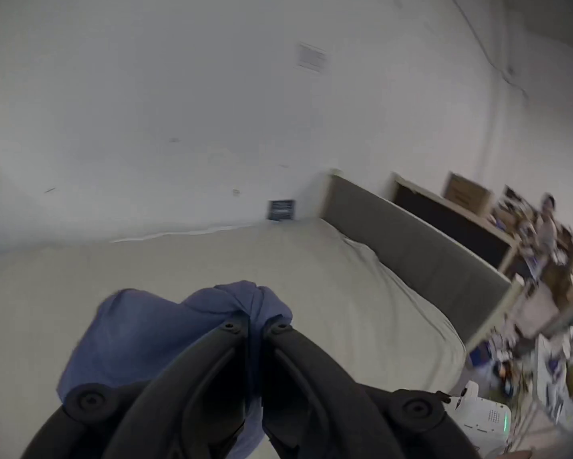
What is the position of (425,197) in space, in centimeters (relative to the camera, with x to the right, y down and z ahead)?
(118.4, -25.3, 170.0)

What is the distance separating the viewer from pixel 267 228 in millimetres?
1280

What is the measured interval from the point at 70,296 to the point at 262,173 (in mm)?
1085

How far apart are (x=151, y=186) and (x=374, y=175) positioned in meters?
1.618

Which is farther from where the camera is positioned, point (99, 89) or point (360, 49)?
point (360, 49)

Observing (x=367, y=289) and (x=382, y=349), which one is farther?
(x=367, y=289)

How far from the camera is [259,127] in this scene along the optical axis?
108.4 cm

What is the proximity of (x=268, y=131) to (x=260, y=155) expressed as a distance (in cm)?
13.8

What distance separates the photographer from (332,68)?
111.1 cm

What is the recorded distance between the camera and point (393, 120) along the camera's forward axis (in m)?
1.591

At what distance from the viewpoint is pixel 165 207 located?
3.321 feet

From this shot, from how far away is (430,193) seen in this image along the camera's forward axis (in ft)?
5.497

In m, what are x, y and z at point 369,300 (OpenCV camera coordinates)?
(0.337, 0.287, 0.858)

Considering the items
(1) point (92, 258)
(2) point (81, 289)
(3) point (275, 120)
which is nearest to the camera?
(2) point (81, 289)

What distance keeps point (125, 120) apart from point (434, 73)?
263.7 cm

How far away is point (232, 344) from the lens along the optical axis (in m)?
0.080

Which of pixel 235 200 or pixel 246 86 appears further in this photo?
pixel 235 200

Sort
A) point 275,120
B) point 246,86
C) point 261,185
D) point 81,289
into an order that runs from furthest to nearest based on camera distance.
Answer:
point 261,185, point 275,120, point 246,86, point 81,289

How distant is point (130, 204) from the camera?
908 millimetres

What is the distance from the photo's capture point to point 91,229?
2.738ft

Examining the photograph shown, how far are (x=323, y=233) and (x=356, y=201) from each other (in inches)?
10.37

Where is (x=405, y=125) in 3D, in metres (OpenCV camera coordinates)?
(1.078, -0.891, 1.706)

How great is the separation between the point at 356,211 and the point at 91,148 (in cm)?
134.2
